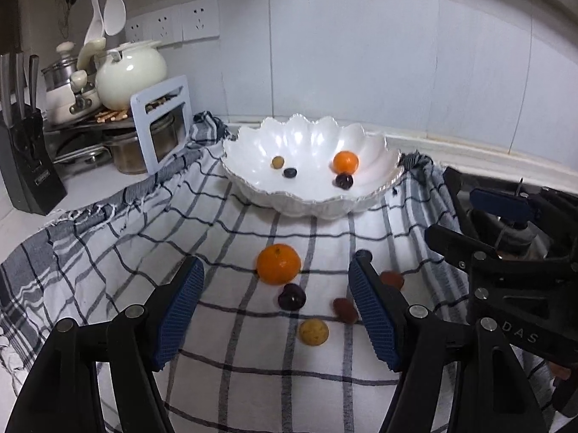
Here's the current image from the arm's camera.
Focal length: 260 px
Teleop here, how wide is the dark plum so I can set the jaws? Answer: 2.8 cm.
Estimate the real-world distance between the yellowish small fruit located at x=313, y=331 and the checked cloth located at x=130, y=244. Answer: 27.0 cm.
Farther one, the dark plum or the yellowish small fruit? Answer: The dark plum.
